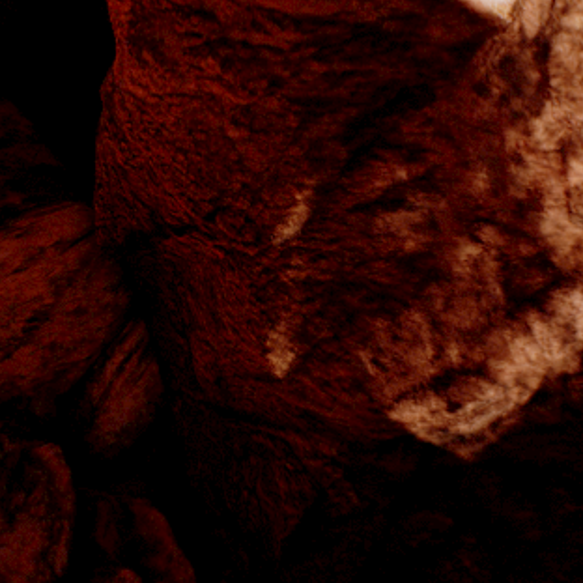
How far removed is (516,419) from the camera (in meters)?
9.23

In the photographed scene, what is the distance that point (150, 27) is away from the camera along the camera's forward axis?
359 inches

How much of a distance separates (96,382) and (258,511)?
476cm

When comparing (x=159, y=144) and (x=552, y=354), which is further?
(x=159, y=144)

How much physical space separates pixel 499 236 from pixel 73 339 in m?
9.54

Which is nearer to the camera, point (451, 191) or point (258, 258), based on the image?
point (451, 191)

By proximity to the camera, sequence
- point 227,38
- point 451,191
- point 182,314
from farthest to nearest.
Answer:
point 182,314 > point 227,38 > point 451,191

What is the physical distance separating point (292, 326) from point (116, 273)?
6527mm

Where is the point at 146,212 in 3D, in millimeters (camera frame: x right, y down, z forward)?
(-2662, -1471, 10662)

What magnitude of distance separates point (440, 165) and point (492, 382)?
3174 millimetres

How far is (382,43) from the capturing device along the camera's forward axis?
287 inches

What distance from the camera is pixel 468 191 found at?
7468 millimetres

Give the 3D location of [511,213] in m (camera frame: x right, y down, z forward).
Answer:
(2.67, -0.98, 7.46)

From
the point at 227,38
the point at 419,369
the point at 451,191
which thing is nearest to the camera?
the point at 451,191

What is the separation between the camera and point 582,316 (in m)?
8.06

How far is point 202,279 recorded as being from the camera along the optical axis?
400 inches

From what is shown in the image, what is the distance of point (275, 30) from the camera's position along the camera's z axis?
763 cm

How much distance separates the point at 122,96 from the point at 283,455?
6.64 meters

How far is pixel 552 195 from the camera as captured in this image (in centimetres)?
725

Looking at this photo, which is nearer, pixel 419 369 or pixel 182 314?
pixel 419 369

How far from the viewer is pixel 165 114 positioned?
8909 mm

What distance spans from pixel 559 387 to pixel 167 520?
278 inches

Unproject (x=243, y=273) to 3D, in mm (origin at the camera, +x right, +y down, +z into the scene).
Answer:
(-749, -297, 9046)
